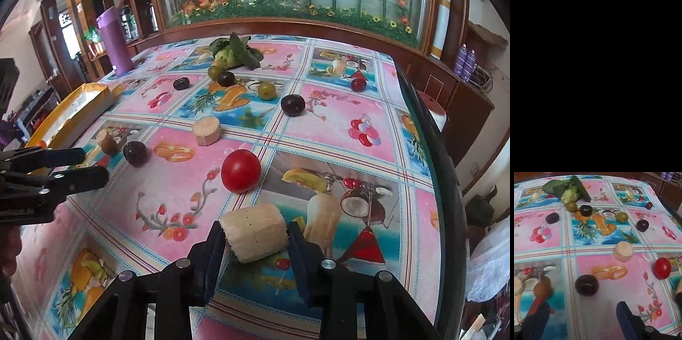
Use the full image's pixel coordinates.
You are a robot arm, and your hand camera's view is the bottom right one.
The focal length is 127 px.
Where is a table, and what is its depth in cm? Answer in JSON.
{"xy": [553, 256], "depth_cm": 18.7}
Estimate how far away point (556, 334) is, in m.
0.129
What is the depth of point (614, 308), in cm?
14.9
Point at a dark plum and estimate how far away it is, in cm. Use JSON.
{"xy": [586, 285], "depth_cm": 14.3}
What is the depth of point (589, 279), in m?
0.146
